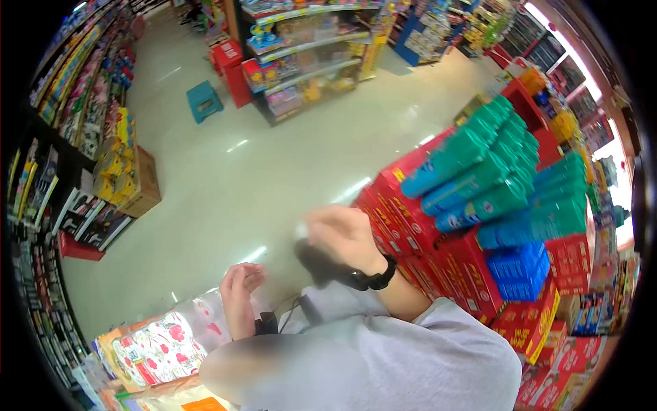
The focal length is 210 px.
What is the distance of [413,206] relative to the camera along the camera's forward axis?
1.802 feet

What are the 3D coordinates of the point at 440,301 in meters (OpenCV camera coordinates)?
(0.216, 0.185, 0.336)

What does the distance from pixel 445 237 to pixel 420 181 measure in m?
0.19

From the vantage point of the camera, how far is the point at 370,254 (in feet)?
0.91

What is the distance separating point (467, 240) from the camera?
0.42 metres

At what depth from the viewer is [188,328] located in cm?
36.7

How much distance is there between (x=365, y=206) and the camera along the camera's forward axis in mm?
747

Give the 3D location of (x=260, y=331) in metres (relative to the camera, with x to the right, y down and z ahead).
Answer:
(-0.134, 0.245, 0.342)

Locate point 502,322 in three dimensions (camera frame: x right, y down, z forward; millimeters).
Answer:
(739, 493, 552)

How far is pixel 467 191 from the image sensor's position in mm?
371

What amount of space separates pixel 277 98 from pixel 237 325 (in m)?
1.43

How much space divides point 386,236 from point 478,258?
36.2 cm

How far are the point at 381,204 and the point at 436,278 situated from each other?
319 millimetres

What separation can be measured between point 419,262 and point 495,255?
0.30m

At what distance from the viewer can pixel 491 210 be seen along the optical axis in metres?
0.34

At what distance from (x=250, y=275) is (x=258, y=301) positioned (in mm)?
605

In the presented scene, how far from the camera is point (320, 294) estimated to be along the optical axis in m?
0.51

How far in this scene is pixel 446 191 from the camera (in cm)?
42.8
